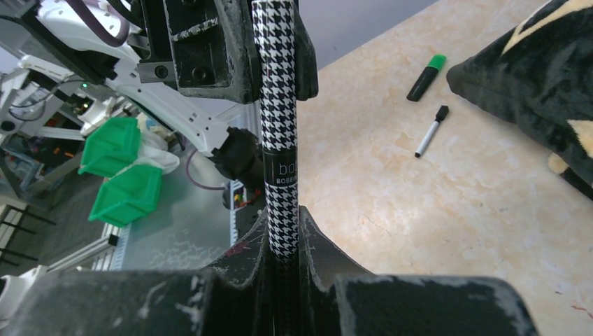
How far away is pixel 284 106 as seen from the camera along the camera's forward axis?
7.8cm

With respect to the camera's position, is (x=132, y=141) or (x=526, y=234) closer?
(x=526, y=234)

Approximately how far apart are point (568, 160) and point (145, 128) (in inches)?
36.40

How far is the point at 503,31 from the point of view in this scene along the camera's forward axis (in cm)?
54.8

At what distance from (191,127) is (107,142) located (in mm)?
510

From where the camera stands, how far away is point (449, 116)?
51.2 cm

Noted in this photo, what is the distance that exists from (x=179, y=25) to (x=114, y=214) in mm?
804

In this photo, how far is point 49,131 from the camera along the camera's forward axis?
2.49 meters

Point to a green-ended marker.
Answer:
[426,77]

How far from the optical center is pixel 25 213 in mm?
3139

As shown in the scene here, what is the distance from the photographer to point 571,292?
0.33 meters

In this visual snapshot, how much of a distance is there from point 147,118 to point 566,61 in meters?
0.93

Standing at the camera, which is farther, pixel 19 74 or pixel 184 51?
pixel 19 74

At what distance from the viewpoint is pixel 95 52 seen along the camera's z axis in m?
0.41

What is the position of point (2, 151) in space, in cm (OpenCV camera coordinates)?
(-314.9, -19.9, 320.3)

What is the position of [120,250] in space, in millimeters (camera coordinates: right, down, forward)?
(-456, 207, 777)

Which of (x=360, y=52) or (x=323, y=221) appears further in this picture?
(x=360, y=52)

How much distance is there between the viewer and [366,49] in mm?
720
